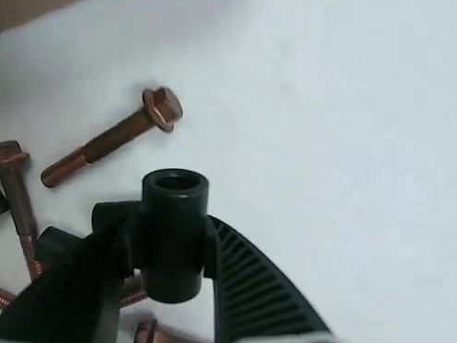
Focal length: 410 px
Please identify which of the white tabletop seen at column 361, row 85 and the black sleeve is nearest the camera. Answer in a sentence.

Comparing the white tabletop with the black sleeve, the nearer to the camera is the black sleeve.

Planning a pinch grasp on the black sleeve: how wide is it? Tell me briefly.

The estimated width of the black sleeve is 1.9 cm.

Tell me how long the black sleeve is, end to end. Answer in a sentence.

The object referred to as the black sleeve is roughly 4.3 cm long.

